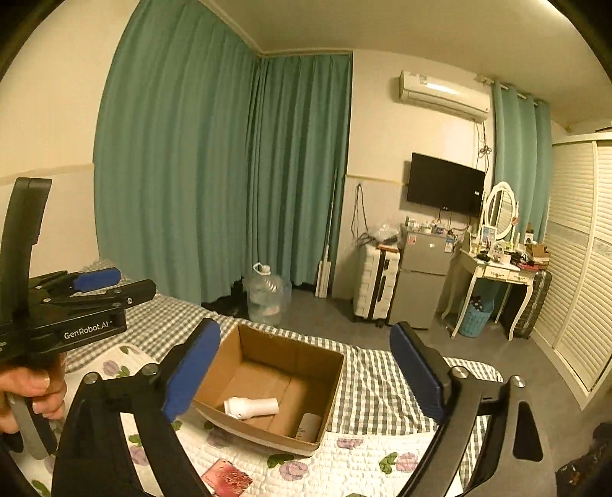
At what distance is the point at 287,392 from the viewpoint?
0.420 metres

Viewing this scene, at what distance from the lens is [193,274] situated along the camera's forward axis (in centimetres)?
154.2

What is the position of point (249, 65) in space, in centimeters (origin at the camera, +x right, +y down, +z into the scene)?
(-53.4, -181.8, 164.6)

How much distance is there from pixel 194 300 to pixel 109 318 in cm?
164.5

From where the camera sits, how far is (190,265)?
149.7cm

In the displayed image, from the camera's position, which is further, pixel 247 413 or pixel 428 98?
pixel 428 98

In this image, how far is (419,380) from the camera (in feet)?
0.259

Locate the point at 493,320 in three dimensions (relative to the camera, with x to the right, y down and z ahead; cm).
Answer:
(195.0, 65.8, 180.9)

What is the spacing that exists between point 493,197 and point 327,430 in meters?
2.214

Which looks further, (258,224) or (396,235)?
(258,224)

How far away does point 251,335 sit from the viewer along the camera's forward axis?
0.442m

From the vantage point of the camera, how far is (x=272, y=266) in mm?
2396

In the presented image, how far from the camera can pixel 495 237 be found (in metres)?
1.595

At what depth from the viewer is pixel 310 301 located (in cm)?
221.5

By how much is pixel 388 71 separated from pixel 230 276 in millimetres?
2431

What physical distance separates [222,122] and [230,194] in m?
0.622

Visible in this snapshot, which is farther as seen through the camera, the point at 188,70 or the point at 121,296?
the point at 188,70
